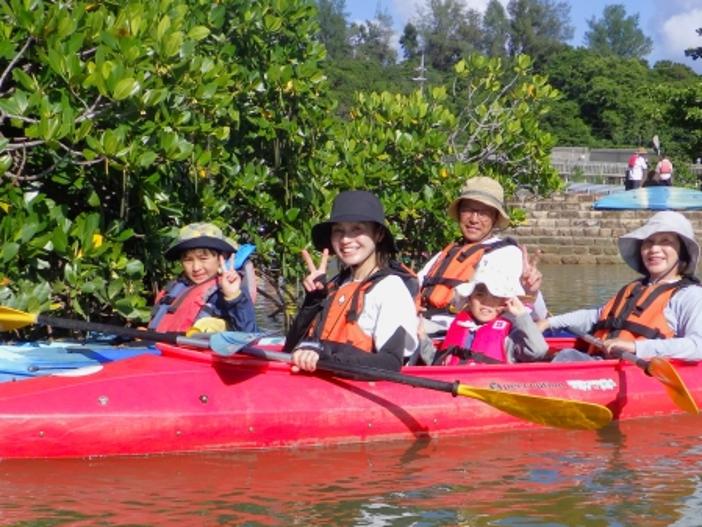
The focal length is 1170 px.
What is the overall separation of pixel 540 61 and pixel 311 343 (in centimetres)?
7096

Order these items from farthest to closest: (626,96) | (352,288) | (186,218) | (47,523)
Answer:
(626,96)
(186,218)
(352,288)
(47,523)

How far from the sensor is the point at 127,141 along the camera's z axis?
692cm

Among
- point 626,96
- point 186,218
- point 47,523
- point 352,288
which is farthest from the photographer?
point 626,96

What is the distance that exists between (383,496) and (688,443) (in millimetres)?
2213

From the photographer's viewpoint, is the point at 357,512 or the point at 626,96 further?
the point at 626,96

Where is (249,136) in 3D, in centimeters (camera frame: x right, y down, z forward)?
(-84, -104, 970)

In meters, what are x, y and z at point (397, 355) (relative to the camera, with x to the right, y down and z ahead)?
(0.25, 0.49, 6.28)

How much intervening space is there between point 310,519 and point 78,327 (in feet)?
6.32

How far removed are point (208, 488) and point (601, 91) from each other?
44488mm

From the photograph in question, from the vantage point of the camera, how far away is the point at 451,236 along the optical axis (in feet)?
36.1

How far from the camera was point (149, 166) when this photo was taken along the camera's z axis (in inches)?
284

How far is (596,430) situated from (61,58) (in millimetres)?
3781

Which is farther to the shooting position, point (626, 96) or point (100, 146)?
point (626, 96)

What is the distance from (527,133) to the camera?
38.2 ft

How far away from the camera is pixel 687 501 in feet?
17.7

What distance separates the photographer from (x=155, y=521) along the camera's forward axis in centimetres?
493

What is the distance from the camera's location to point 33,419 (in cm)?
580

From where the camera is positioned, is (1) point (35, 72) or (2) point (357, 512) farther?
(1) point (35, 72)

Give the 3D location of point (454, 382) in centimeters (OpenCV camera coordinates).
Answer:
(54, 63, 620)

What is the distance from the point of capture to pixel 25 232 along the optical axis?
6827 millimetres

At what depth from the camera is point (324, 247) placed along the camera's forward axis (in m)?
6.81

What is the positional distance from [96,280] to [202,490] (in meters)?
2.19
